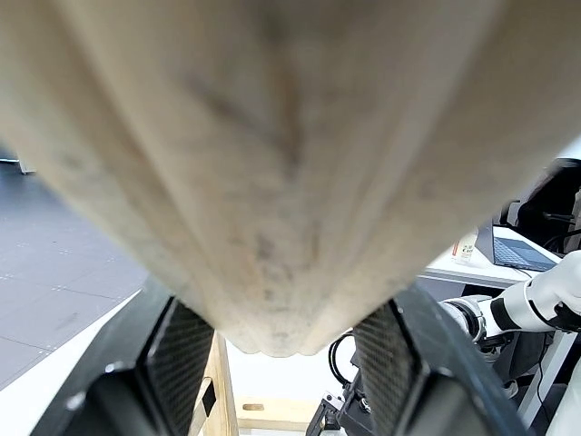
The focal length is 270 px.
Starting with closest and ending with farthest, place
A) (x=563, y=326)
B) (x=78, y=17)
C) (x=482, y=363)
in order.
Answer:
(x=78, y=17)
(x=482, y=363)
(x=563, y=326)

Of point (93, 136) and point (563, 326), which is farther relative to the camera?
point (563, 326)

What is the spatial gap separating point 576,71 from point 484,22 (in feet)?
0.047

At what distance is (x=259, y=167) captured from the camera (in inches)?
1.50

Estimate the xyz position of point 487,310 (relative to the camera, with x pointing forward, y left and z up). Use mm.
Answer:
(410, -293, -115)

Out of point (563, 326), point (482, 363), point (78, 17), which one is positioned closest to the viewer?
point (78, 17)

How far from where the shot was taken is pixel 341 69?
32mm

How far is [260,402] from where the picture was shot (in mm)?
431

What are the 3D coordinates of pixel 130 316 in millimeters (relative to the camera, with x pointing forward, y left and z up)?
(61, 35, -19)

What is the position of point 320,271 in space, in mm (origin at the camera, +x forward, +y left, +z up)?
(55, -6, -8)

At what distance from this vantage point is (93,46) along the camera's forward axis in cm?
3.2

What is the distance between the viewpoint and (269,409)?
42.2cm

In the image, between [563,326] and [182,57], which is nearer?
[182,57]

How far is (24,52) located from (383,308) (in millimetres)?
76

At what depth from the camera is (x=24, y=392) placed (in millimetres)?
405

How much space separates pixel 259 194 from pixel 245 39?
0.062 feet

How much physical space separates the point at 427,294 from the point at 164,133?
66 mm

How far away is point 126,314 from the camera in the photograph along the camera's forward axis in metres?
0.062

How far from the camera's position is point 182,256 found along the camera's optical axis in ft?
0.174

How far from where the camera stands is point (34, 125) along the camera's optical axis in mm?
35

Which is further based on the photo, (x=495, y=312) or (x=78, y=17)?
(x=495, y=312)
